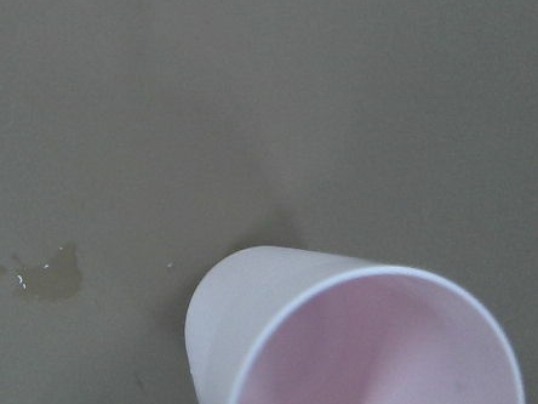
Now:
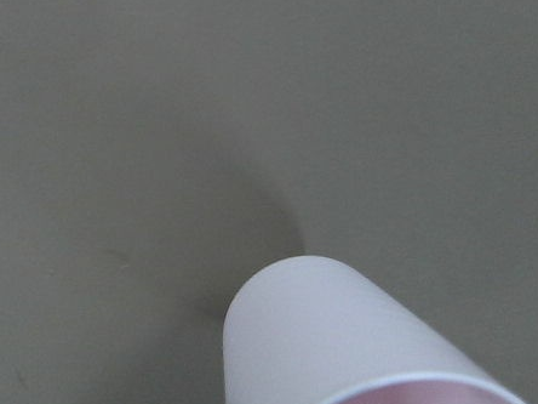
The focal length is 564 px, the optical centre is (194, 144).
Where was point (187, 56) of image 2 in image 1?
[320, 29]
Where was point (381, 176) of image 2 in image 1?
[529, 160]
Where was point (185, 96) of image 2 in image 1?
[318, 73]
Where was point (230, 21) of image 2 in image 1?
out of view
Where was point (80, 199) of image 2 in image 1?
[205, 185]
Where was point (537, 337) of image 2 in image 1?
out of view
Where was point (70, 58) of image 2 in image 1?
[196, 33]
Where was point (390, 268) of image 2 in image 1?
out of view
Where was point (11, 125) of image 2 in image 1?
[133, 105]
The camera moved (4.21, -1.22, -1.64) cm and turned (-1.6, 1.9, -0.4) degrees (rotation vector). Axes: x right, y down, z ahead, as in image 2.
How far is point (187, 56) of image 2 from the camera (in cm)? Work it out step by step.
In image 1: (320, 29)
Lens distortion: small
With the camera's turn undone = (320, 29) rotated by (1.6, -1.9, 0.4) degrees = (302, 14)
Shift in x = 302 − 187 = 115 px
Pixels from centre = 302 − 194 = 108 px
Depth = (focal length × move right − pixels from centre × move ahead) ÷ shift = (564 × 4.21 − 108 × (-1.64)) ÷ 115 = (2374.44 − (-177.12)) ÷ 115 = 2551.56 ÷ 115 = 22.2 cm
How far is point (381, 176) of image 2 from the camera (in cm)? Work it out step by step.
In image 1: (529, 160)
Lens distortion: small
With the camera's turn undone = (529, 160) rotated by (1.6, -1.9, 0.4) degrees = (504, 146)
Shift in x = 504 − 381 = 123 px
Pixels from centre = 504 − 194 = 310 px
Depth = (focal length × move right − pixels from centre × move ahead) ÷ shift = (564 × 4.21 − 310 × (-1.64)) ÷ 123 = (2374.44 − (-508.4)) ÷ 123 = 2882.84 ÷ 123 = 23.4 cm
